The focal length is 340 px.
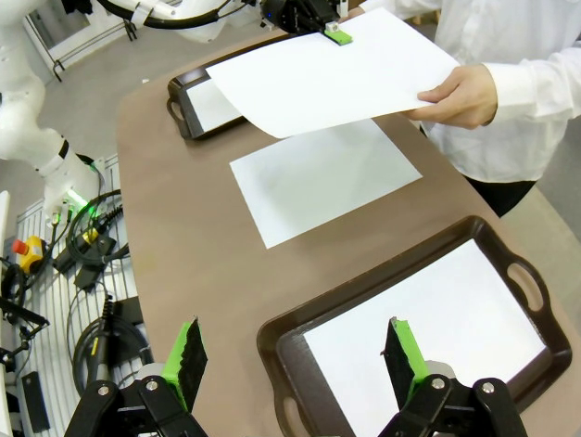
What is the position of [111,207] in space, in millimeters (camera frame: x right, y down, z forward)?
(-483, -32, 815)

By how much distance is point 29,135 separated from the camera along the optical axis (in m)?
0.573

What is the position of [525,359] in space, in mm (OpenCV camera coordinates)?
(334, 198, 359)

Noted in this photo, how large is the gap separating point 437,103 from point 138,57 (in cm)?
336.8

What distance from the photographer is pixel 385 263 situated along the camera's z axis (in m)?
0.454

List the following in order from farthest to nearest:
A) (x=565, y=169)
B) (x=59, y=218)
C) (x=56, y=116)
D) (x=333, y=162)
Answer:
(x=56, y=116) → (x=565, y=169) → (x=59, y=218) → (x=333, y=162)

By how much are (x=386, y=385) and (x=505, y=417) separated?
1.192 ft

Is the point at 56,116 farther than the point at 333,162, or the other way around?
the point at 56,116

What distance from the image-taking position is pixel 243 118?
2.237ft

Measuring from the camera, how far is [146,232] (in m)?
0.583

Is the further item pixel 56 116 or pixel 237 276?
pixel 56 116

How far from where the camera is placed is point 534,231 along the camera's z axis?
1.353 meters

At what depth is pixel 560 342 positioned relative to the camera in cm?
34.6

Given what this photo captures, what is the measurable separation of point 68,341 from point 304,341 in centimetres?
59.8

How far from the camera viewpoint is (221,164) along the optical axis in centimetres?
64.2

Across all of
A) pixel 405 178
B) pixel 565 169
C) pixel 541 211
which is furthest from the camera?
pixel 565 169

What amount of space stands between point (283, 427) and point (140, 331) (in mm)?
404

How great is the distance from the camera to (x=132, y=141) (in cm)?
73.9

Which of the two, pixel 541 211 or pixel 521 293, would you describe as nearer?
pixel 521 293

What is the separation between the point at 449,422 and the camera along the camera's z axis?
8.2cm

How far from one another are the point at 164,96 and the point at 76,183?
333 mm

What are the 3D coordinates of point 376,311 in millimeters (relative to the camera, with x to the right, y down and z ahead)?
(119, 128, 441)

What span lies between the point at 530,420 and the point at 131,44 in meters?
4.191
